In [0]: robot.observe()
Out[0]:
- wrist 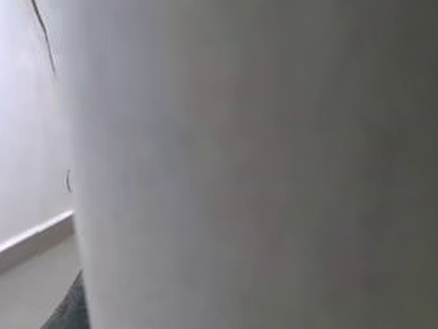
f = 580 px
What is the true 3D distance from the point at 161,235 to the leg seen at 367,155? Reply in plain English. distance from the point at 161,235 to the leg seen at 367,155 is roughly 2.0 cm
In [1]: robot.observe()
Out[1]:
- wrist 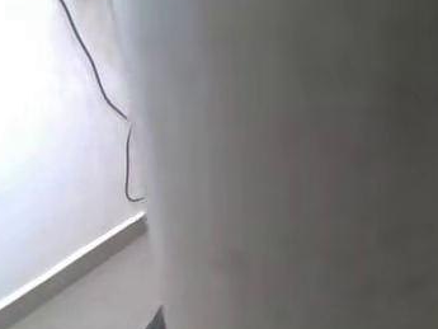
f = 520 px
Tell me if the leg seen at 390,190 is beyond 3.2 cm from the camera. Yes
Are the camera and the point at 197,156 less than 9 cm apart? Yes
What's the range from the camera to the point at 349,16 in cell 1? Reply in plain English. The depth of the point at 349,16 in cell 1 is 4.3 cm.
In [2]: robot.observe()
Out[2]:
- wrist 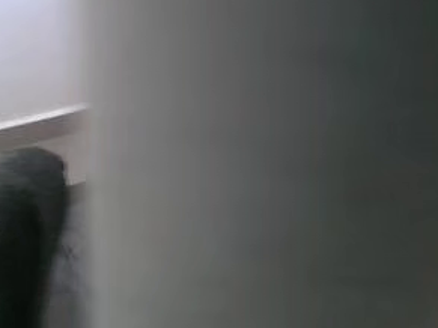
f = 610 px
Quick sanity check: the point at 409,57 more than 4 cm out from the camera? Yes
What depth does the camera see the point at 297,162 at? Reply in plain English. The point at 297,162 appears at a camera distance of 6.4 cm.
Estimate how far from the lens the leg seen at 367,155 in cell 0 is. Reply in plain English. Measured from the camera, the leg seen at 367,155 in cell 0 is 4.6 cm away.
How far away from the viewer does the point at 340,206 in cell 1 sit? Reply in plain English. Along the camera's viewing axis, the point at 340,206 in cell 1 is 4.8 cm out.
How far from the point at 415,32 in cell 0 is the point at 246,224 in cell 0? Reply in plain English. Taking depth into account, the point at 246,224 in cell 0 and the point at 415,32 in cell 0 are 2.1 cm apart.
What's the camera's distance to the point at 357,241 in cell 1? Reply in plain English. From the lens, the point at 357,241 in cell 1 is about 4.8 cm away.
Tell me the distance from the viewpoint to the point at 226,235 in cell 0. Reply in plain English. In camera coordinates, the point at 226,235 in cell 0 has a depth of 5.1 cm.
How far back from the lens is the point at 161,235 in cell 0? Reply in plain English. Relative to the camera, the point at 161,235 in cell 0 sits at a depth of 5.4 cm.
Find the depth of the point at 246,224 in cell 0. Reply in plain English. The depth of the point at 246,224 in cell 0 is 5.1 cm.
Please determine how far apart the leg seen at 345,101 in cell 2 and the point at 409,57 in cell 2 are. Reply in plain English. From the leg seen at 345,101 in cell 2 to the point at 409,57 in cell 2 it is 0.8 cm.
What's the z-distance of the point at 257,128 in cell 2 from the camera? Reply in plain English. The point at 257,128 in cell 2 has a depth from the camera of 6.4 cm.
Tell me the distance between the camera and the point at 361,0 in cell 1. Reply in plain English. Looking through the camera, the point at 361,0 in cell 1 is about 4.2 cm away.
